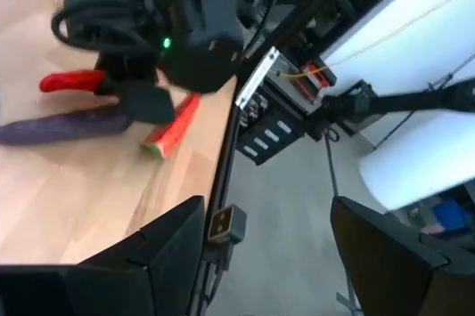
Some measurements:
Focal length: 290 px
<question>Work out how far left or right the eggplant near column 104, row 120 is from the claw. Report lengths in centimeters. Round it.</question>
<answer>17 cm left or so.</answer>
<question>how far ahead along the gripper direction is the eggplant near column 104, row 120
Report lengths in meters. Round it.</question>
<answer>0.25 m more.</answer>
